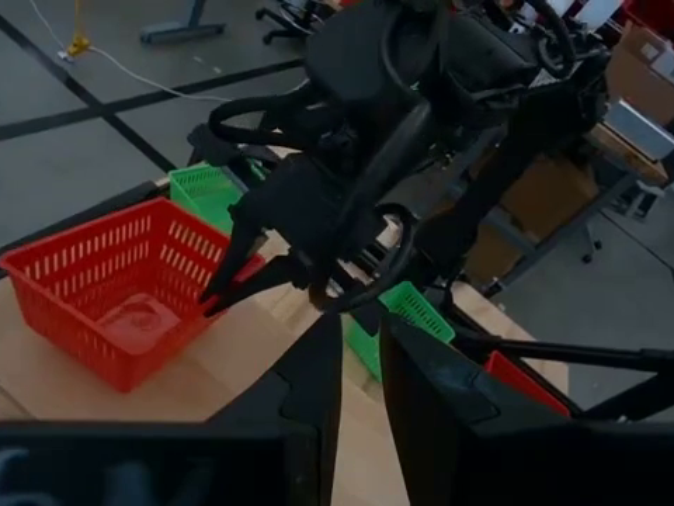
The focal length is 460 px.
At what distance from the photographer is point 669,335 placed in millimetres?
3379

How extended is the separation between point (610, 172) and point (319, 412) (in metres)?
2.777

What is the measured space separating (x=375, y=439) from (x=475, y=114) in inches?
11.12

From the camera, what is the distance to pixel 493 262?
8.455ft

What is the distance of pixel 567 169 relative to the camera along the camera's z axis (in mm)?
2446

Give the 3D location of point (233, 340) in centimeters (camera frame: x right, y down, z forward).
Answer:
(-9.0, 7.6, 39.2)

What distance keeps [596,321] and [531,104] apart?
2903 millimetres

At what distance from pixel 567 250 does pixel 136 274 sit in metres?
3.636

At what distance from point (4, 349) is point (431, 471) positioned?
1.095 ft

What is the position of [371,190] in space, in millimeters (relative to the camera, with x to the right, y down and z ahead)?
(18, -34, 247)

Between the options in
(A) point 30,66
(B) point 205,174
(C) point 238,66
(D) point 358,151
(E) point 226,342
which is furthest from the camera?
(C) point 238,66

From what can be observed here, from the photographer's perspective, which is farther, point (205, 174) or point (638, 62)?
point (638, 62)

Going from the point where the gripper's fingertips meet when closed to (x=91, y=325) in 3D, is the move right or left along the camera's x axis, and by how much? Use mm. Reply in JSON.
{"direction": "left", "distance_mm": 163}

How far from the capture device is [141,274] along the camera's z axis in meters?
0.386

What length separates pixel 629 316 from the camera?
10.690 ft

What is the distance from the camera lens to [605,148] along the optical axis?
2137 mm

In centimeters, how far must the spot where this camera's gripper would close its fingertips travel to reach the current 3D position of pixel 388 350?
1.6

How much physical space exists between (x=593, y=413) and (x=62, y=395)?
75.7 cm

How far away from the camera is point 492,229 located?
2.495 metres

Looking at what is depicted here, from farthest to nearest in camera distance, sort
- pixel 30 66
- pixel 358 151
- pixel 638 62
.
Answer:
pixel 638 62, pixel 30 66, pixel 358 151

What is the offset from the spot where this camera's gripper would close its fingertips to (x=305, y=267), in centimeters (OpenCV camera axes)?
(-2.7, -1.1, 17.9)

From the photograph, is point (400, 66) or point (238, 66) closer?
point (400, 66)

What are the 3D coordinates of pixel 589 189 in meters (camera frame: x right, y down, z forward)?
(1.328, -0.336, 2.427)

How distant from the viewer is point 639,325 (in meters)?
3.245

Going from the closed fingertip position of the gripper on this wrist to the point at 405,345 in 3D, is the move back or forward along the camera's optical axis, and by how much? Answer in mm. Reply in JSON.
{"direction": "back", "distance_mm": 23}

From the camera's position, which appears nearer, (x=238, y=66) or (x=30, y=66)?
(x=30, y=66)

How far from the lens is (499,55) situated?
0.267 metres
